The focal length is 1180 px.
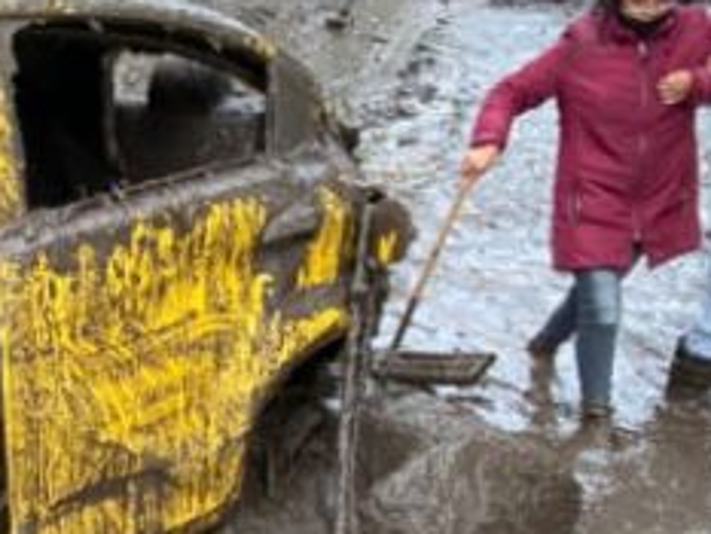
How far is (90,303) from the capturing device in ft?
8.44

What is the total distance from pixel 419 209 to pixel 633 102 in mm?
2767

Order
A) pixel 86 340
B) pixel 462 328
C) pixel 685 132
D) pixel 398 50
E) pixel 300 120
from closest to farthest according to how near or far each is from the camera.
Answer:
pixel 86 340 < pixel 300 120 < pixel 685 132 < pixel 462 328 < pixel 398 50

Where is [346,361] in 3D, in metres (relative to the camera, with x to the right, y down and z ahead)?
(-0.03, 0.28, 3.51)

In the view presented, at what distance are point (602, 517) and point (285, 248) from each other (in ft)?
5.46

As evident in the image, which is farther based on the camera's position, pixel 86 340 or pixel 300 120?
pixel 300 120

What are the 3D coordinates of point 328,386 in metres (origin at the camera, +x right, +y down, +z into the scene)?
(-0.10, 0.39, 3.93)

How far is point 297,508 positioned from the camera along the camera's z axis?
3.69 meters

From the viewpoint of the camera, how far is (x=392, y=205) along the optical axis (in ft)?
11.5

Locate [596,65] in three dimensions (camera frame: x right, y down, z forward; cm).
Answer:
(74, -64, 431)

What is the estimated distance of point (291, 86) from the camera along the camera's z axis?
11.0ft

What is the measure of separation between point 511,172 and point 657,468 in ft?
12.0

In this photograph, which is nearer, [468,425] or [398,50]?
[468,425]

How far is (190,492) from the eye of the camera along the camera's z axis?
303 cm

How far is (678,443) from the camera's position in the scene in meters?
4.73

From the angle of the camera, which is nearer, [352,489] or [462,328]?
[352,489]

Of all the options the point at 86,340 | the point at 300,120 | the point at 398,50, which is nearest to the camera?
the point at 86,340

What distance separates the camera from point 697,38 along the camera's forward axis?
439 cm

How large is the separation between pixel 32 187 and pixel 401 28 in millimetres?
10118

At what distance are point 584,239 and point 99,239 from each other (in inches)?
89.7

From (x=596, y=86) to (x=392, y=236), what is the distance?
1153mm

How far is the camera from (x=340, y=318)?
3.41 meters

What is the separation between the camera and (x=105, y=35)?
281cm
